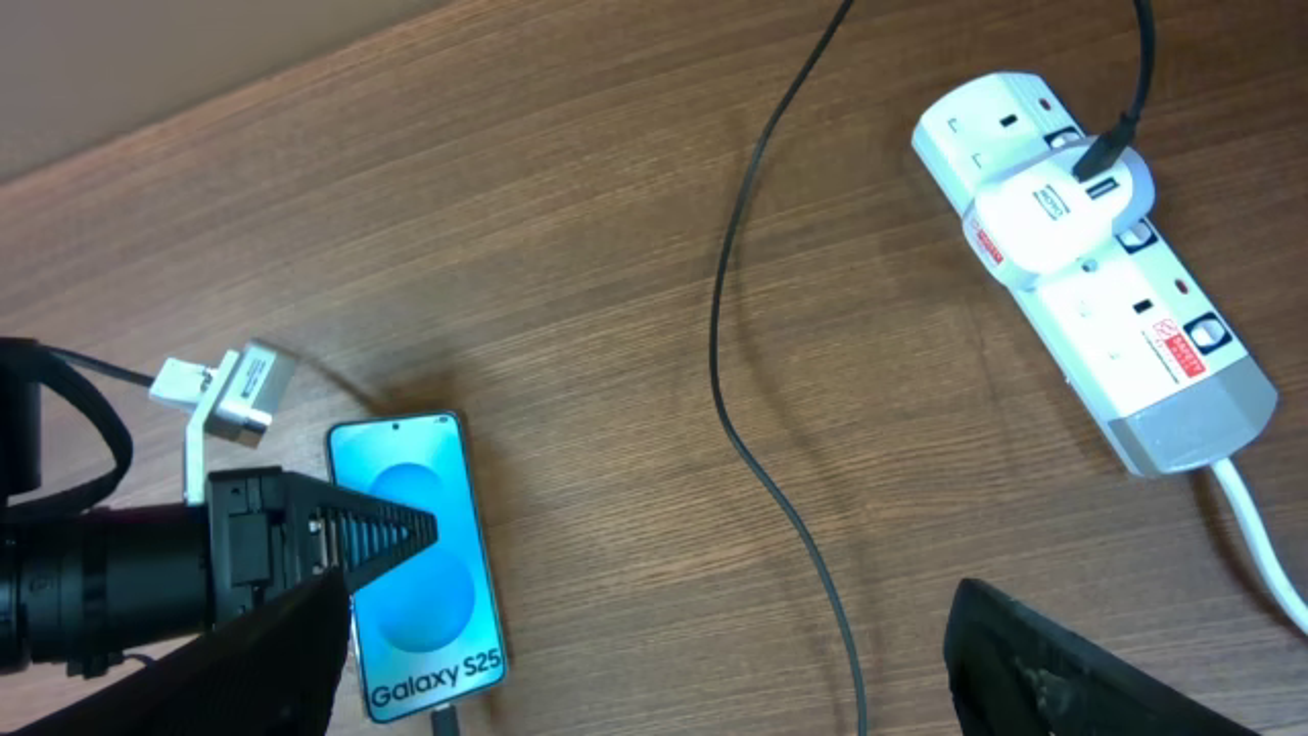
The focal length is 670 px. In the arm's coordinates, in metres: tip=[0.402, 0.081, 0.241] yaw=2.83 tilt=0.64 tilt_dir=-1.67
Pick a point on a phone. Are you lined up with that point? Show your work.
Phone: at (430, 636)
Spot straight below the gripper: (728, 531)
Error right in the image: about -0.147 m
Error up in the image: about -0.053 m
Image right, in the arm's axes = (cos(yaw), sin(yaw)) = (cos(2.83), sin(2.83)) = (-0.952, 0.307)
Image up, in the arm's axes = (-sin(yaw), cos(yaw)) = (-0.307, -0.952)
Move = error right * image right + error up * image up = -0.147 * (-0.952, 0.307) + (-0.053) * (-0.307, -0.952) = (0.156, 0.005) m
Target = tip + move = (0.402, 0.081) + (0.156, 0.005) = (0.558, 0.086) m
Length of the move = sqrt(0.156^2 + 0.005^2) = 0.156 m
Lined up (within 0.02 m)? 0.156 >= 0.02, so no
